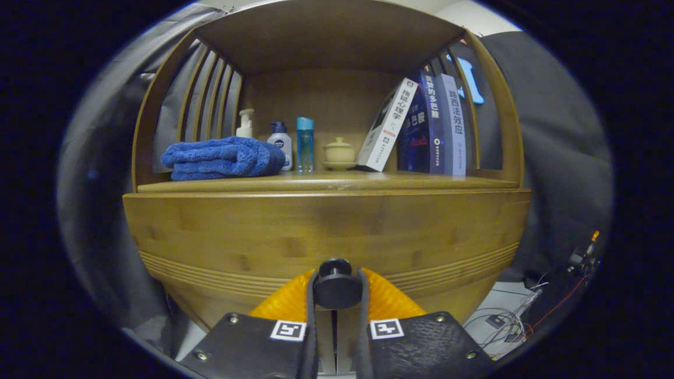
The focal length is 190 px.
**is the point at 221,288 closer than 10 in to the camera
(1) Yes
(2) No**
(1)

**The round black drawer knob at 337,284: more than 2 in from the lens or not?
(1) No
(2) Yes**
(2)

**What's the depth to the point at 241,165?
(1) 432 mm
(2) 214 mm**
(2)

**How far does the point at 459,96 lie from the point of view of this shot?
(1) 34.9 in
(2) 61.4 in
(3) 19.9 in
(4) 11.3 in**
(4)

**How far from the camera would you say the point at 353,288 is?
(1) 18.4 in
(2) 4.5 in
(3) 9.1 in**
(2)

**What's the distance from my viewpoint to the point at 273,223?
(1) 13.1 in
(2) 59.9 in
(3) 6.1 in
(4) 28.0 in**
(3)

